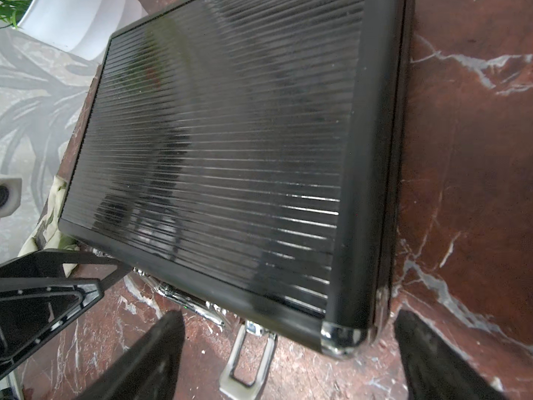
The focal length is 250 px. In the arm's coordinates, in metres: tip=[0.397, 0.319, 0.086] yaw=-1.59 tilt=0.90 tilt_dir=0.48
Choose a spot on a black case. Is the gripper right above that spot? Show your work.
Black case: pixel (234, 183)
Where the gripper would land: (297, 318)
Offset right in the image ≈ -0.037 m
Offset up in the image ≈ 0.057 m
Image right, in the arm's axes = (cos(yaw), sin(yaw)) = (cos(-1.59), sin(-1.59)) = (-0.019, -1.000)
Image up, in the arm's axes = (-sin(yaw), cos(yaw)) = (1.000, -0.019)
Move = offset right * image right + offset up * image up = -0.037 * (-0.019, -1.000) + 0.057 * (1.000, -0.019) = (0.058, 0.036) m
Target = tip + move = (0.397, 0.319) + (0.058, 0.036) = (0.455, 0.355) m
Distance to move = sqrt(0.058^2 + 0.036^2) = 0.068 m
Lined up (within 0.02 m)? 0.068 >= 0.02, so no
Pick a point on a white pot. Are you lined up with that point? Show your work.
White pot: pixel (83, 5)
Where the gripper would land: (297, 318)
Offset right in the image ≈ -0.263 m
Offset up in the image ≈ 0.280 m
Image right, in the arm's axes = (cos(yaw), sin(yaw)) = (cos(-1.59), sin(-1.59)) = (-0.019, -1.000)
Image up, in the arm's axes = (-sin(yaw), cos(yaw)) = (1.000, -0.019)
Move = offset right * image right + offset up * image up = -0.263 * (-0.019, -1.000) + 0.280 * (1.000, -0.019) = (0.285, 0.258) m
Target = tip + move = (0.397, 0.319) + (0.285, 0.258) = (0.682, 0.577) m
Distance to move = sqrt(0.285^2 + 0.258^2) = 0.384 m
Lined up (within 0.02 m)? 0.384 >= 0.02, so no
